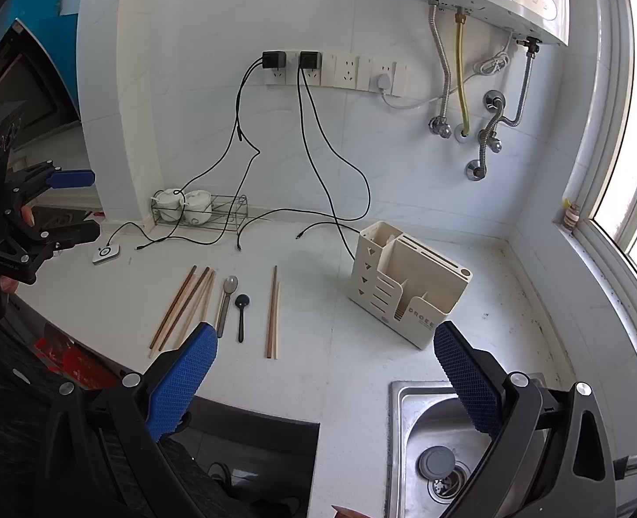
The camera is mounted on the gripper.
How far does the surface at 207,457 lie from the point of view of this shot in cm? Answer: 85.7cm
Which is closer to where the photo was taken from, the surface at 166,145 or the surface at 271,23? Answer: the surface at 271,23
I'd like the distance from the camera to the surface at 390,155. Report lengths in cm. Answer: 65.4cm
